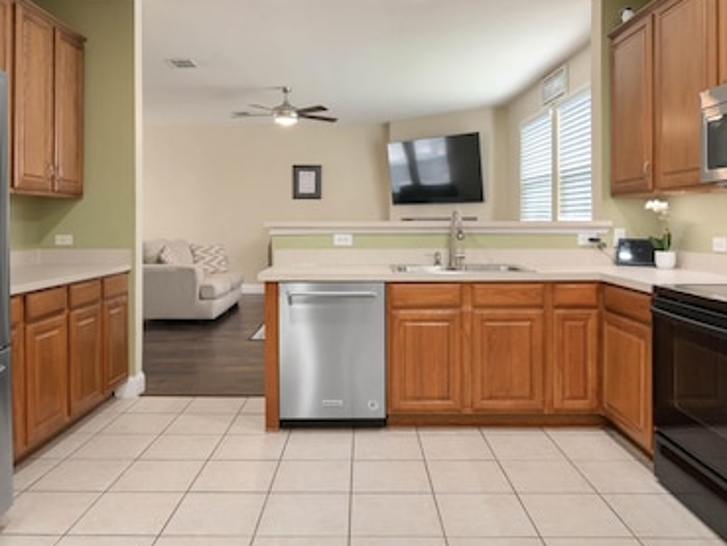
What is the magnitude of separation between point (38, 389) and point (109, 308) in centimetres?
89

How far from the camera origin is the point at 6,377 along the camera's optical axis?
2306mm

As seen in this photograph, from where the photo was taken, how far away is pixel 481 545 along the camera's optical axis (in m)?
2.25

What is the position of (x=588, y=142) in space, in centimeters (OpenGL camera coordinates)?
(204, 118, -564)

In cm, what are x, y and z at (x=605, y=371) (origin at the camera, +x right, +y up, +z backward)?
(131, -53, -341)

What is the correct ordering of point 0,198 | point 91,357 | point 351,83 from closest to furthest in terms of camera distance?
point 0,198 < point 91,357 < point 351,83

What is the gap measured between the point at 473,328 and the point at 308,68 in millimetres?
3731

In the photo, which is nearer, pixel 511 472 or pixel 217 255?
pixel 511 472

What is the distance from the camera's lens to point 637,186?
142 inches

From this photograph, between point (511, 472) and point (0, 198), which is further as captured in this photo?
point (511, 472)

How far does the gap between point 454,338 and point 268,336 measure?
1.02m

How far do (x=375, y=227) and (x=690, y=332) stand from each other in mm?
2003

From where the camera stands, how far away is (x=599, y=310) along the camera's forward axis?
136 inches

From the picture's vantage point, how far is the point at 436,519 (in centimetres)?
244

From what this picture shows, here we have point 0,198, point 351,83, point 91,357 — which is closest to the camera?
point 0,198

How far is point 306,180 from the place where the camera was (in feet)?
31.7

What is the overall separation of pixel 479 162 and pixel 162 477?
6181 millimetres

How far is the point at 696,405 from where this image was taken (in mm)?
2442

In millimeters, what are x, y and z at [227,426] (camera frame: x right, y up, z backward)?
(-775, -872, -3558)

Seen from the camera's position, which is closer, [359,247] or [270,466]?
[270,466]

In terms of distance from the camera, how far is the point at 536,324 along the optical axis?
11.3 ft

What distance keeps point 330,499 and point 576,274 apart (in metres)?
1.82

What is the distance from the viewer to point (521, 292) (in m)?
3.44
